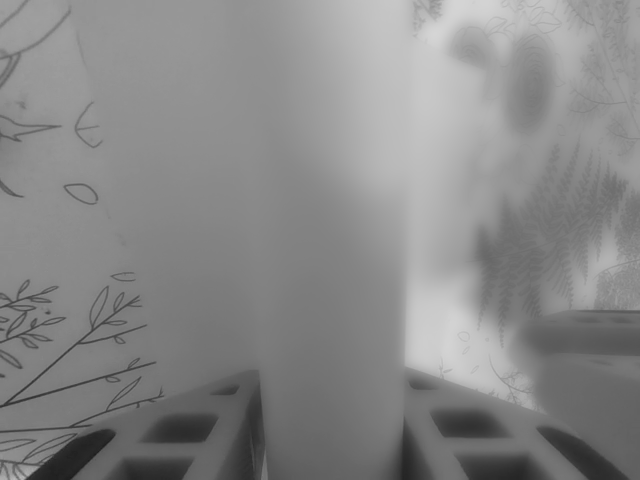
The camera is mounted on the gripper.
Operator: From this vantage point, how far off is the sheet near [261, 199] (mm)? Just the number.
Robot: 57
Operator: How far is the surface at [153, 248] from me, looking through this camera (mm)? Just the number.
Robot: 88
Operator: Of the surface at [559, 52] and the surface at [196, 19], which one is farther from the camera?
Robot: surface at [559, 52]
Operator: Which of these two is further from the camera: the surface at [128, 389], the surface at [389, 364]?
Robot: surface at [128, 389]
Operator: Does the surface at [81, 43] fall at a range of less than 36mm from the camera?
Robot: No.
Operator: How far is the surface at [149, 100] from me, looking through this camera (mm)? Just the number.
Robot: 82
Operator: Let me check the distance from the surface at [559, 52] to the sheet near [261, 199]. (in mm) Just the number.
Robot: 176
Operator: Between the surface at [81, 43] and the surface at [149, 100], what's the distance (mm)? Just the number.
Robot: 15
